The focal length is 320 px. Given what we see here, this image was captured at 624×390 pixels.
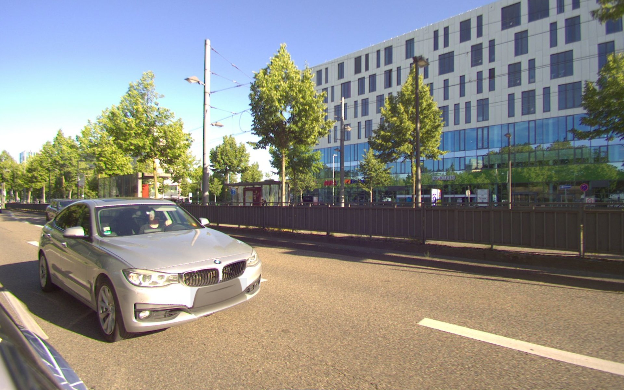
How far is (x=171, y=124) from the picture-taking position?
19.1 metres

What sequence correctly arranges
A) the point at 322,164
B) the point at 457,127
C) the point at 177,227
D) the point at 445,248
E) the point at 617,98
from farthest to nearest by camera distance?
the point at 457,127 → the point at 322,164 → the point at 617,98 → the point at 445,248 → the point at 177,227

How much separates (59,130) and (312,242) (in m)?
33.4

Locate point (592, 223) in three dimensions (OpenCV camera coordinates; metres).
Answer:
(4.96, 0.50, 5.64)

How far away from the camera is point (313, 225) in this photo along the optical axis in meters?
9.79

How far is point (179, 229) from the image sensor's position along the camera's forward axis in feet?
17.0

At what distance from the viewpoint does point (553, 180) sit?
1392 inches

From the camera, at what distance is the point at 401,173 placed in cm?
4709

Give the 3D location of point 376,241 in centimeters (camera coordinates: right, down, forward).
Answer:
(175, 117, 818)

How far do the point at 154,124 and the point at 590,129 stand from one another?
70.2ft

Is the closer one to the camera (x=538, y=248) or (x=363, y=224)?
(x=538, y=248)

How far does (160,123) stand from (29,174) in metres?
29.3

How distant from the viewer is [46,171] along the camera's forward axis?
37250mm

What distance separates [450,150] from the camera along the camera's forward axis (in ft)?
67.6

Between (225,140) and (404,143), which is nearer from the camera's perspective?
(404,143)

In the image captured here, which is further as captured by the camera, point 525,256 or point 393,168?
point 393,168

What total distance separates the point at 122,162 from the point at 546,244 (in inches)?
1035

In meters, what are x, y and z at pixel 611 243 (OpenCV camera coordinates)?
(5.12, 0.81, 5.45)

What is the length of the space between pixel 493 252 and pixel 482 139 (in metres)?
38.9

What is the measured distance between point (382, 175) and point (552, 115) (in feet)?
65.2

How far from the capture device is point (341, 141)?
23.6 m

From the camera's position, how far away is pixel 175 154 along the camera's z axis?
18.3m

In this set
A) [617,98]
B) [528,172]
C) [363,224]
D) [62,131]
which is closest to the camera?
[363,224]
